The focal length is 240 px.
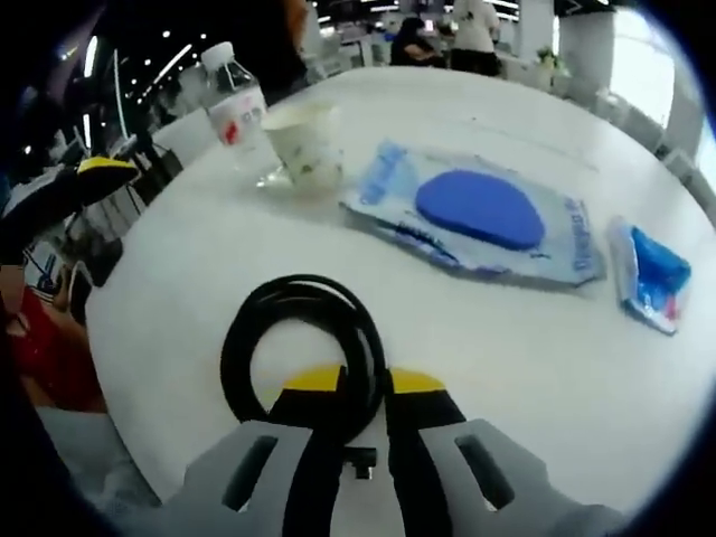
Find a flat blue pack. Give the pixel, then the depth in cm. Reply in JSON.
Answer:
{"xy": [481, 213], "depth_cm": 16.4}

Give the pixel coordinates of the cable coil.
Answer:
(293, 293)

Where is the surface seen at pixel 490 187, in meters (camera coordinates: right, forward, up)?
(0.111, 0.176, 0.067)

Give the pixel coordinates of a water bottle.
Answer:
(235, 101)

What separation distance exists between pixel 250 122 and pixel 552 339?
307mm

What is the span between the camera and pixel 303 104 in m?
0.187

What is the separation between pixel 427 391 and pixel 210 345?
15.0 cm

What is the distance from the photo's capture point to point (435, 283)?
0.486 ft

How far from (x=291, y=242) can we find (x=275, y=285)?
0.163 feet

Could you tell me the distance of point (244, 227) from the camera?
0.210 meters

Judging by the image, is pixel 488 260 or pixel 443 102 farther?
pixel 443 102

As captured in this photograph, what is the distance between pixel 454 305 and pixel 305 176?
0.159 meters

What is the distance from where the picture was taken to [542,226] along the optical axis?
149 millimetres

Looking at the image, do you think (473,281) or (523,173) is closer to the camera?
(473,281)

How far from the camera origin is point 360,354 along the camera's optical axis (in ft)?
0.404

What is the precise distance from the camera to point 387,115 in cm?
32.6

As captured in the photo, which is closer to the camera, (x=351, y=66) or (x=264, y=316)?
(x=264, y=316)

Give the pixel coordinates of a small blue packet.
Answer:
[651,274]

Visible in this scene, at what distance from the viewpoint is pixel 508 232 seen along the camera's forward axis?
0.152 meters

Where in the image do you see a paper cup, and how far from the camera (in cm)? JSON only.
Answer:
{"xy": [304, 143], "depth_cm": 16.6}

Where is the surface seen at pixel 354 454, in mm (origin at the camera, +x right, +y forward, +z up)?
(-4, 85, -89)

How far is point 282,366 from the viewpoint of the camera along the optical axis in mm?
129
